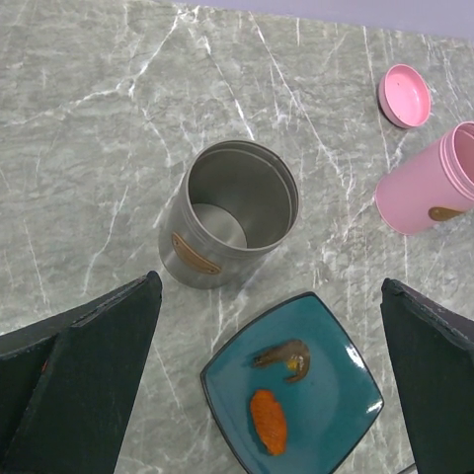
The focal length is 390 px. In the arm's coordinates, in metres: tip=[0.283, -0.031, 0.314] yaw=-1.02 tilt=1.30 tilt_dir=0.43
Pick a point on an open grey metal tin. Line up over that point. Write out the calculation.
Open grey metal tin: at (232, 211)
Where the gripper would land: (162, 354)
Gap right in the image ≈ 0.057 m
Gap up in the image ≈ 0.167 m
Image right, in the arm's axes = (cos(yaw), sin(yaw)) = (cos(-1.02), sin(-1.02)) = (0.523, -0.852)
Image up, in the arm's axes = (-sin(yaw), cos(yaw)) = (0.852, 0.523)
Move = gap right × image right + gap up × image up = 0.057 × (0.523, -0.852) + 0.167 × (0.852, 0.523) = (0.172, 0.039) m
New position = tip + move = (0.283, -0.031) + (0.172, 0.039) = (0.455, 0.008) m
Length of the move = √(0.172² + 0.039²) = 0.176 m
Already lined up (within 0.02 m)? 0.176 ≥ 0.02, so no
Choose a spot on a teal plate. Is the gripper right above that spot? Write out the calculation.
Teal plate: at (351, 390)
Where the gripper would land: (162, 354)
Gap right in the image ≈ 0.225 m
Gap up in the image ≈ -0.030 m
Image right, in the arm's axes = (cos(yaw), sin(yaw)) = (cos(-1.02), sin(-1.02)) = (0.523, -0.852)
Image up, in the arm's axes = (-sin(yaw), cos(yaw)) = (0.852, 0.523)
Move = gap right × image right + gap up × image up = 0.225 × (0.523, -0.852) + (-0.030) × (0.852, 0.523) = (0.092, -0.207) m
New position = tip + move = (0.283, -0.031) + (0.092, -0.207) = (0.375, -0.238) m
Length of the move = √(0.092² + (-0.207)²) = 0.227 m
Lined up (within 0.02 m)? 0.227 ≥ 0.02, so no
